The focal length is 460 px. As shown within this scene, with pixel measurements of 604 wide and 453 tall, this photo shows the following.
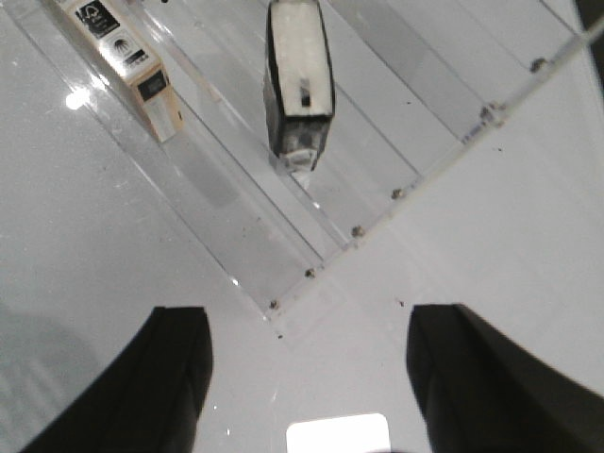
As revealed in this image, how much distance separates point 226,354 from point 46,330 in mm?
117

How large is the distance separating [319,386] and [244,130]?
0.189m

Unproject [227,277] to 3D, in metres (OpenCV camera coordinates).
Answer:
(-0.049, 0.043, 0.322)

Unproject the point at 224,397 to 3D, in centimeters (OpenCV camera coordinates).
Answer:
(-4.9, 11.9, 30.5)

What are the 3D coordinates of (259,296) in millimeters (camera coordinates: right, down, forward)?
(-28, 56, 321)

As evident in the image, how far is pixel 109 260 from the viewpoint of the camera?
1.038 ft

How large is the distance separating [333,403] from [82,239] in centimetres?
20.2

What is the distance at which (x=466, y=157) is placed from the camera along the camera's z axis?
1.184ft

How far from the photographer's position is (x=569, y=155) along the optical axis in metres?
0.371

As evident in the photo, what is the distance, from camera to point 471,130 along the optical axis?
1.199ft

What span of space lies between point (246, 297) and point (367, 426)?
0.117 metres

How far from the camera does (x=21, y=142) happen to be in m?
0.327

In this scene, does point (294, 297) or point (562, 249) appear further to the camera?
point (562, 249)

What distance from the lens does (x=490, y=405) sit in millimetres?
82

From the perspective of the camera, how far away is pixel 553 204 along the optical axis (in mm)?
360

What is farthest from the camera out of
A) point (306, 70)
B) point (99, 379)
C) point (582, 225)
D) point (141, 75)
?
point (582, 225)

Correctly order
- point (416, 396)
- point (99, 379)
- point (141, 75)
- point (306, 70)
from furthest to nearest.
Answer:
point (141, 75), point (306, 70), point (416, 396), point (99, 379)

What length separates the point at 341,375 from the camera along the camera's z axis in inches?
12.44

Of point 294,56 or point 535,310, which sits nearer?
point 294,56

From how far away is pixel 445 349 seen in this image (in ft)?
0.317

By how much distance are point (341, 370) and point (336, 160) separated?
0.150m

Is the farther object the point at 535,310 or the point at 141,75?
the point at 535,310

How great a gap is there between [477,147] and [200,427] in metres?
0.283
